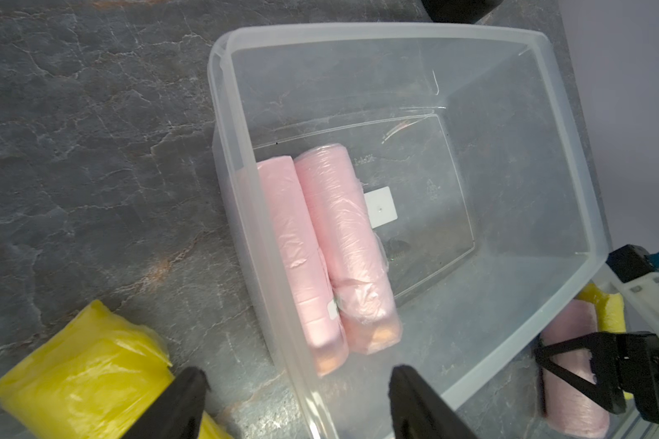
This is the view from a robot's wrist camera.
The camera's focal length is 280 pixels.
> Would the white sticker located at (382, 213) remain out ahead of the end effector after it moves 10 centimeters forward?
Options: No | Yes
Yes
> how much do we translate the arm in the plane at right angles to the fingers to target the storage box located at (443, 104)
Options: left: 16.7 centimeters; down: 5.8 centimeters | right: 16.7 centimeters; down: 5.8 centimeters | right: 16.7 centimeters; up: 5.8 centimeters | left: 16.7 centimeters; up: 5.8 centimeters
right: 16.7 centimeters; up: 5.8 centimeters
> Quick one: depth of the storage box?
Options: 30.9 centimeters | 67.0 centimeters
30.9 centimeters
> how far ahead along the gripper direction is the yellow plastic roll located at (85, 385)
1.7 centimeters
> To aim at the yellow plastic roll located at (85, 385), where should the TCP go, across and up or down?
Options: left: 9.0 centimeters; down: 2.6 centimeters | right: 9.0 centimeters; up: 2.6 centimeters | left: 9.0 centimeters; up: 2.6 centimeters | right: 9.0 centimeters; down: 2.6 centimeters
left: 9.0 centimeters; down: 2.6 centimeters
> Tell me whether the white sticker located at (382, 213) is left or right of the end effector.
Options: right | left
right
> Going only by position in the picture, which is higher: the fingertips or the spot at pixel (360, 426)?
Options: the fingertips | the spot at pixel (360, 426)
the fingertips
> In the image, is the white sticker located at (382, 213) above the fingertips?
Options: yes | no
yes
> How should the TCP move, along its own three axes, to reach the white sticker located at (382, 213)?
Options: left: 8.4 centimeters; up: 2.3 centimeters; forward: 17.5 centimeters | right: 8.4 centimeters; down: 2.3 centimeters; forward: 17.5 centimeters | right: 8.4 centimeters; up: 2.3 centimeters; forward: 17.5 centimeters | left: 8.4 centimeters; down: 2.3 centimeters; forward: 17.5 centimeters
right: 8.4 centimeters; down: 2.3 centimeters; forward: 17.5 centimeters
